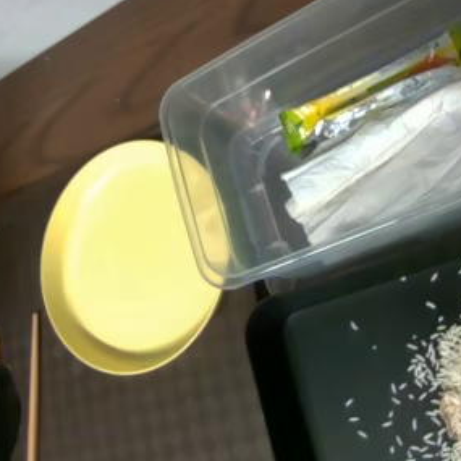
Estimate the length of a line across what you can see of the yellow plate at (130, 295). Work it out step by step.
True size ≈ 18.2 cm
Edges: (82, 167), (157, 366)
Size in the image = √((157 - 82)² + (366 - 167)²) = 213 px
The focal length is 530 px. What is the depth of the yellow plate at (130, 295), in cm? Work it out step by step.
Distance from the camera = focal length · true size / size in the image = 530 · 18.2 / 213 = 45.3 cm
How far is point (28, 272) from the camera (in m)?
0.485
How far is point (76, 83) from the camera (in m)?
0.507
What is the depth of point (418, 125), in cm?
32.7
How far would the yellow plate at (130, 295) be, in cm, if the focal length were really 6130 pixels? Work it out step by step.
Distance from the camera = focal length · true size / size in the image = 6130 · 18.2 / 213 = 523.8 cm
